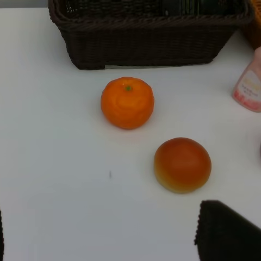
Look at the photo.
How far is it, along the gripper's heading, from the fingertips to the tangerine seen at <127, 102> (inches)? 11.5
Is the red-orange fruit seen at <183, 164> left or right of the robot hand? right
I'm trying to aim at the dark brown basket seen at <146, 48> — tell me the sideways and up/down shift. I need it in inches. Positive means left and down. (-3.1, +0.0)
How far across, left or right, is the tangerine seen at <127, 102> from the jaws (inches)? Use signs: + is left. -1.8
